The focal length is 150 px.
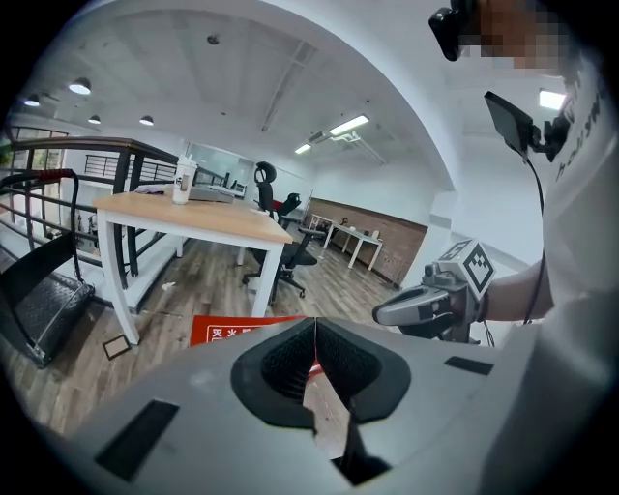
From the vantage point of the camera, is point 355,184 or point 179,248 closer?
point 179,248

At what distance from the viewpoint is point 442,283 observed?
0.17 meters

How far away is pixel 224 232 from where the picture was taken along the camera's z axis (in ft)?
1.55

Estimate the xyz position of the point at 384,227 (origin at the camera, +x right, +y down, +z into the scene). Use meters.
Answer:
(1.703, -0.464, 3.290)

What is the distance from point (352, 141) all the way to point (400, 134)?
1133mm

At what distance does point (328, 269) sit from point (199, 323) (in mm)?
2393

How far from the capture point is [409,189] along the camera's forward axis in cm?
279.2

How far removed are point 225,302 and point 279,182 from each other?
5.84 meters

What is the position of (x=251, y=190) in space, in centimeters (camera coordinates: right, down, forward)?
(-269.9, -247.6, 594.1)

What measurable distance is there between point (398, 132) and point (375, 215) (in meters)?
2.00

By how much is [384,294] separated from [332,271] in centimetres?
100.6

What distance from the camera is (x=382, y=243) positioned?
325.8cm

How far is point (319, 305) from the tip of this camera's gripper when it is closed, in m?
1.51

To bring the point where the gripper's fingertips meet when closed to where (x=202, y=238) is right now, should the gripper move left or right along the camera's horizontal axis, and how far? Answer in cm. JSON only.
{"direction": "left", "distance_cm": 40.0}

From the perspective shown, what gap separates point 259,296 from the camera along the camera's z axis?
66.1 cm

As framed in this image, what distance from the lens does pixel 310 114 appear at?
10.542 ft

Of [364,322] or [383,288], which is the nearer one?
[364,322]

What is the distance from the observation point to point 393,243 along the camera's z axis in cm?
305.4

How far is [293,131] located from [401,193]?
4.30 meters

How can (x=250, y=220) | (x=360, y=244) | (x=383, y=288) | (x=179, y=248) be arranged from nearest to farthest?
1. (x=250, y=220)
2. (x=179, y=248)
3. (x=383, y=288)
4. (x=360, y=244)

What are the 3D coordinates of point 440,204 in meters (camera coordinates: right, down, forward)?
(2.203, -0.739, 2.014)

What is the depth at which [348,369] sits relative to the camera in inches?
2.58

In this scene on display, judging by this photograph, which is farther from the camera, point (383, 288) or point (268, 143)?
point (268, 143)

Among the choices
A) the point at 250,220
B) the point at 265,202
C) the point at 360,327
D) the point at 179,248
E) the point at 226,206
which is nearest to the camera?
the point at 360,327

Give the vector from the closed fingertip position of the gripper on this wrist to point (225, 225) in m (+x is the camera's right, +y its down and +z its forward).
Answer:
(-0.316, -0.128, 0.358)

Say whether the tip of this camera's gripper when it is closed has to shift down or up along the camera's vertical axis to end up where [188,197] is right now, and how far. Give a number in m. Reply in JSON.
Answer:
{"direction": "up", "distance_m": 0.274}

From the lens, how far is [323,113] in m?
3.02
